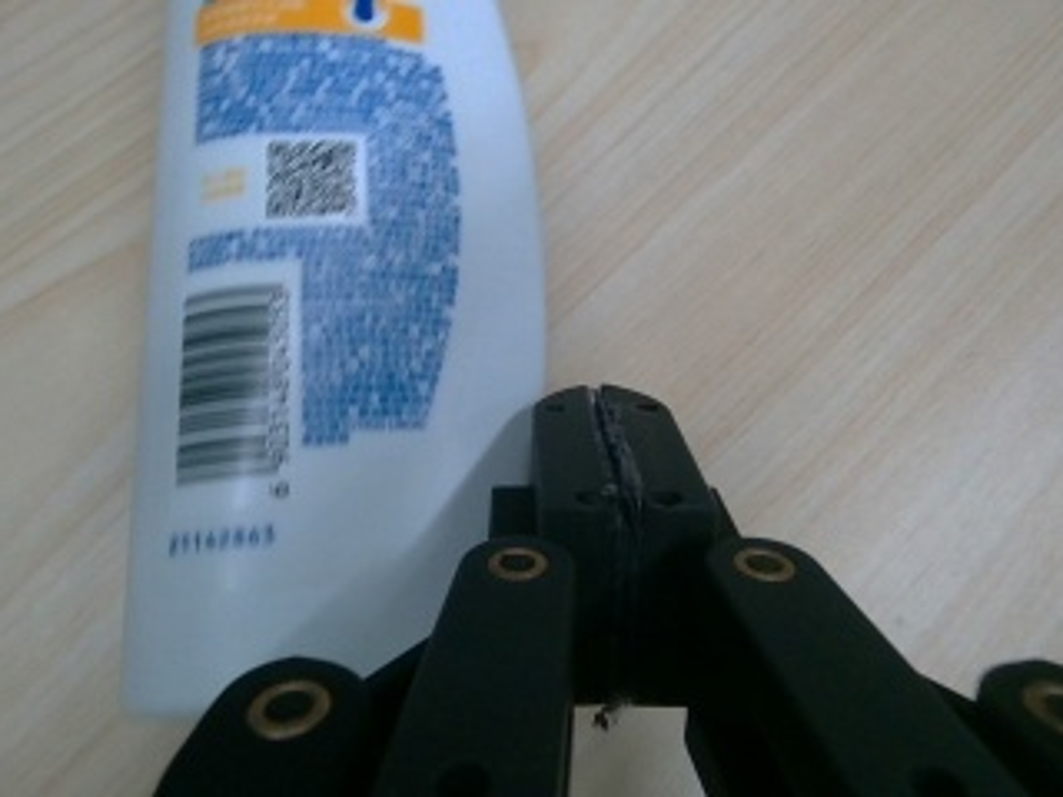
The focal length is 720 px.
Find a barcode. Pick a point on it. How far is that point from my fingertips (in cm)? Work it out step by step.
Where the fingertips would meet: pixel (593, 446), depth ≈ 11.4 cm
Barcode: pixel (227, 386), depth ≈ 9.5 cm
Ahead = object depth - fingertip depth = 9.5 - 11.4 = -1.9 cm
Right of the fingertips ≈ -5.0 cm
Down from the fingertips ≈ -0.9 cm
Straight-line distance = √(ahead² + right² + down²) = √((-1.9)² + (-5.0)² + (-0.9)²) = 5.4 cm
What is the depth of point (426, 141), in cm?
10.9
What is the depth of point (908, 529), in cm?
12.8
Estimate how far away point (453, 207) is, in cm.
10.8
